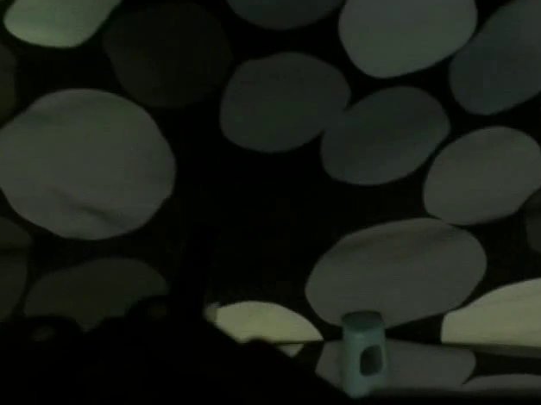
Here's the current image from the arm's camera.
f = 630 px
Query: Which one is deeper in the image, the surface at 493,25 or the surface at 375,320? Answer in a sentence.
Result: Of the surface at 375,320 and the surface at 493,25, the more distant from the viewpoint is the surface at 375,320.
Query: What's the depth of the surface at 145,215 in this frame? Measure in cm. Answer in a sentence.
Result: The distance between the lens and the surface at 145,215 is 30.3 cm.
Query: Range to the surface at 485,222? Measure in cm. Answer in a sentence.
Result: Along the camera's viewing axis, the surface at 485,222 is 31.1 cm out.
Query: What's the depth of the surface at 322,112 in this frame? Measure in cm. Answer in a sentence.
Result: Measured from the camera, the surface at 322,112 is 27.3 cm away.
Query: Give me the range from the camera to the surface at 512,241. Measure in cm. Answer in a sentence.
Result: The photo places the surface at 512,241 at a depth of 31.6 cm.
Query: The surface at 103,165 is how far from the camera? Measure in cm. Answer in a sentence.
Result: From the lens, the surface at 103,165 is about 29.0 cm away.
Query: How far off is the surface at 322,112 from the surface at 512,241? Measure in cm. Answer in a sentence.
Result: Taking depth into account, the surface at 512,241 and the surface at 322,112 are 12.2 cm apart.
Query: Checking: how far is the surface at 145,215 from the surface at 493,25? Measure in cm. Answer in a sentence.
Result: Measured in 3D, the distance from the surface at 145,215 to the surface at 493,25 is 17.7 cm.
